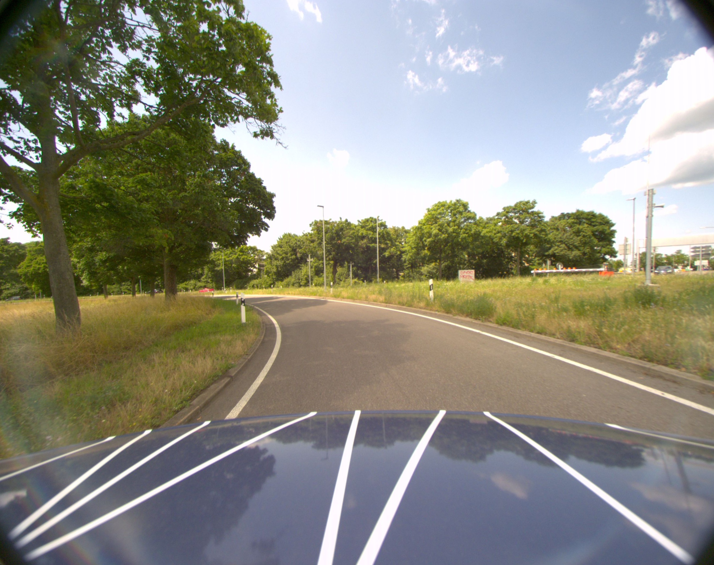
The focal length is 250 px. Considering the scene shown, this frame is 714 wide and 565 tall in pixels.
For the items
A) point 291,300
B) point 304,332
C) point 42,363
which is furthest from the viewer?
point 291,300

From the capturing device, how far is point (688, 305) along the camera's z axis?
530 cm

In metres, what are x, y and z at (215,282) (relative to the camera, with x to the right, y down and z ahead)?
(-38.34, -0.81, 67.18)

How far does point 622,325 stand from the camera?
5.36 meters

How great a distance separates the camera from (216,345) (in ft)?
21.0

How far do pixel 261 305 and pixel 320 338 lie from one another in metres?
14.1

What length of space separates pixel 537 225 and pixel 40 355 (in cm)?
4455

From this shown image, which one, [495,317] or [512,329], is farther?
[495,317]

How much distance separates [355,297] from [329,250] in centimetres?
1197

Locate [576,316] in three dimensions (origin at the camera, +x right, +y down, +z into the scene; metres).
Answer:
(5.11, 0.74, 5.86)

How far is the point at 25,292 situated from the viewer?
258ft

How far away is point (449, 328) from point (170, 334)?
8.61 meters

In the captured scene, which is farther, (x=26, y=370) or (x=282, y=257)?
(x=282, y=257)

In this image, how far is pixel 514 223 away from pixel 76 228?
147 ft

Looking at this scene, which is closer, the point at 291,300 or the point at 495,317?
the point at 495,317

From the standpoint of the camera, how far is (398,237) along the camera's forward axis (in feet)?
167

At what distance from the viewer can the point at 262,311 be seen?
15.7m

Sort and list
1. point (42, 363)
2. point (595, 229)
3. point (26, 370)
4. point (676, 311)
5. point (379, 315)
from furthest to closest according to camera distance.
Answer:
point (595, 229) > point (379, 315) > point (676, 311) > point (26, 370) > point (42, 363)

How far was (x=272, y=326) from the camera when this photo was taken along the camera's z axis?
1013cm

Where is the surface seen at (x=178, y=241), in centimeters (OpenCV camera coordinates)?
(-836, -203, 1166)

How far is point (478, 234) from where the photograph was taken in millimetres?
34209

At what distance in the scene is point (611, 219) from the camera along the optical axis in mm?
44888

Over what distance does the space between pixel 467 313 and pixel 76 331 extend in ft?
32.5
